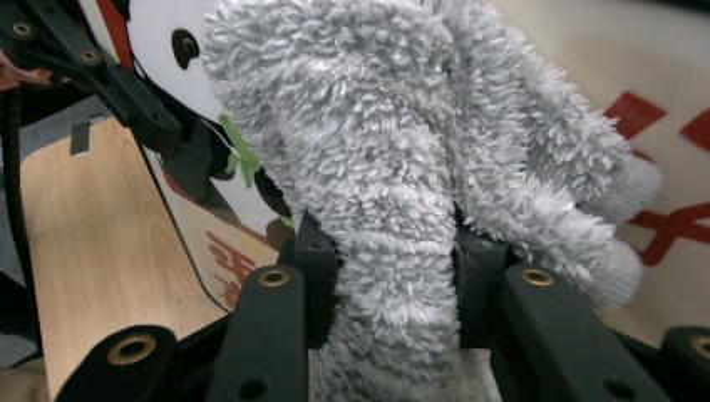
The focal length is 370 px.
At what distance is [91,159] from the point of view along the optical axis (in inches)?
16.64

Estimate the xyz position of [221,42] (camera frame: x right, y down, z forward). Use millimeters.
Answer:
(-28, -34, 78)

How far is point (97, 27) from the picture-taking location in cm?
15.2

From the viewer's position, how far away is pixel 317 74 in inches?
2.98

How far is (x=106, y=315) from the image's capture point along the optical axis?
0.340 metres

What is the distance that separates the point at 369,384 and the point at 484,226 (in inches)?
1.67

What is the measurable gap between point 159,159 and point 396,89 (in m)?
0.169

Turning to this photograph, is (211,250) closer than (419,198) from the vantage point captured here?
No

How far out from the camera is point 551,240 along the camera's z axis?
3.03 inches

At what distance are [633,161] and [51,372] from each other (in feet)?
1.447

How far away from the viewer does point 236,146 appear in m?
0.156

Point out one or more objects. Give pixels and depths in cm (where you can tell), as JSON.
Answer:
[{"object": "board", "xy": [670, 109]}, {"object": "cloth", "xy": [394, 151], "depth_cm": 7.7}]

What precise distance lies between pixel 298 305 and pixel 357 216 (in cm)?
2.4

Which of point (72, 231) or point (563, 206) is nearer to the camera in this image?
point (563, 206)

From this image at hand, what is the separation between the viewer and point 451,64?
0.247ft

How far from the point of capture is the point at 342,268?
0.262 feet

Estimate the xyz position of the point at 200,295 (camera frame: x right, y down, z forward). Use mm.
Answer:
(-145, 89, 342)
